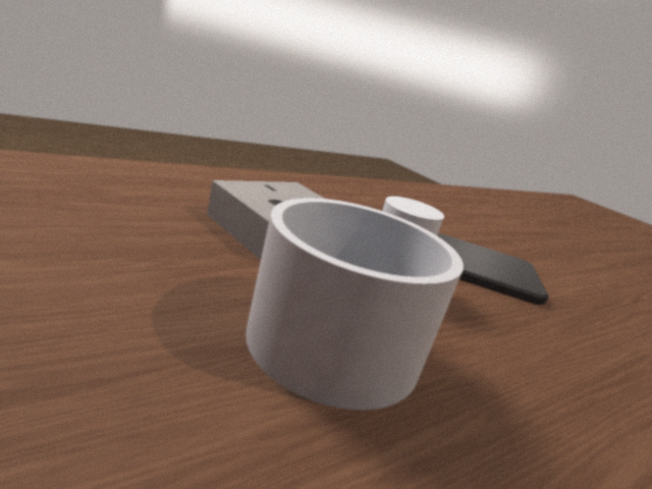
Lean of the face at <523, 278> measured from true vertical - 90°
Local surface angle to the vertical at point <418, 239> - 0°
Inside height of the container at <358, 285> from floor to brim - 2.0 inches
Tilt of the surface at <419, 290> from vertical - 0°
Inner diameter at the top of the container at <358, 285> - 3.0 inches
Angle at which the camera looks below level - 21°
